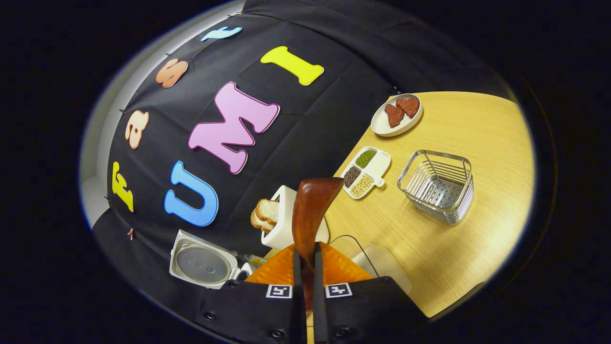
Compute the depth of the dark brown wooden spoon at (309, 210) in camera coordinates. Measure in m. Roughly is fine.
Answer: The dark brown wooden spoon at (309, 210) sits about 0.10 metres away.
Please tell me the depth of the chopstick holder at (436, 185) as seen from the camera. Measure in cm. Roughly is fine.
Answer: Close to 20 centimetres.
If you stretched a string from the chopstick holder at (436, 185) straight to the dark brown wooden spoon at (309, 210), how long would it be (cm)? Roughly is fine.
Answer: Around 25 centimetres, point to point.
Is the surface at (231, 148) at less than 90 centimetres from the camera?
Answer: Yep
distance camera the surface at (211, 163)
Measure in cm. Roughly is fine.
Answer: Its depth is about 57 centimetres.
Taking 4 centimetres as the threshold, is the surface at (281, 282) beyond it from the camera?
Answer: Yep
